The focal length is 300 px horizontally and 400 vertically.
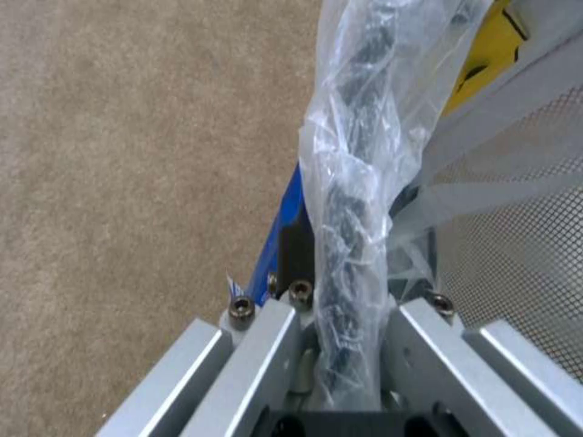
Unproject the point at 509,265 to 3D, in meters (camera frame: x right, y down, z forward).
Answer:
(0.164, 0.025, 0.221)

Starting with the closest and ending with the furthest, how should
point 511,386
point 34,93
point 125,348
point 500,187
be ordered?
1. point 511,386
2. point 500,187
3. point 125,348
4. point 34,93

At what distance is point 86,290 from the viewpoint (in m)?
0.37

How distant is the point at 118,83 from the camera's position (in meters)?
0.47

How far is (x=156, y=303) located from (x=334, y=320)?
1.144ft

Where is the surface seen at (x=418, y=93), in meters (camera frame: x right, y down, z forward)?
(0.043, -0.033, 0.100)

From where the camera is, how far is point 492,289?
231 millimetres

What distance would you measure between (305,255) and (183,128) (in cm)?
40.0

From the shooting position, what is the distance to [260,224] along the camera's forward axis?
0.42 meters

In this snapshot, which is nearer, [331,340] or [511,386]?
[511,386]

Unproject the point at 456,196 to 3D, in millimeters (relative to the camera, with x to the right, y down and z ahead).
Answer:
(146, -16, 260)

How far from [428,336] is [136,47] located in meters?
0.56

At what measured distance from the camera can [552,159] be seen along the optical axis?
7.61 inches

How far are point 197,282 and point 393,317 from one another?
343mm

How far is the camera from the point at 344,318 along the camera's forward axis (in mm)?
89

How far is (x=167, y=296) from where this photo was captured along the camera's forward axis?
383mm

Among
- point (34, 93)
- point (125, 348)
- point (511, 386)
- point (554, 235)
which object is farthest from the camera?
point (34, 93)

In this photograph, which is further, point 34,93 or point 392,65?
point 34,93

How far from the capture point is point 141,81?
0.47 meters

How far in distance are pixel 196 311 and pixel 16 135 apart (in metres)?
0.33

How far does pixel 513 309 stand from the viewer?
216mm

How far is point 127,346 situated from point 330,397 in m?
0.35

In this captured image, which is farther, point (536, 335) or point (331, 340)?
point (536, 335)
